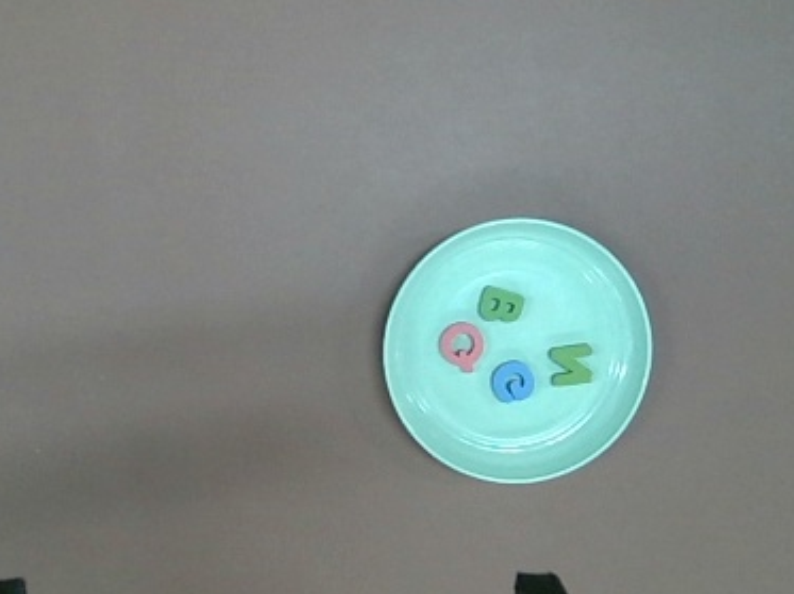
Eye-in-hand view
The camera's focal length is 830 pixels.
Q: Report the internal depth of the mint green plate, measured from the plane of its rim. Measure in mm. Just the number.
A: 18
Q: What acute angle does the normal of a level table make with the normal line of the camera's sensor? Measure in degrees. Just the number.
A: 7
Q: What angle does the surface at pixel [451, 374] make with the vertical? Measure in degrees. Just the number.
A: 89
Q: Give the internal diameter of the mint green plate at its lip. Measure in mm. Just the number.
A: 185
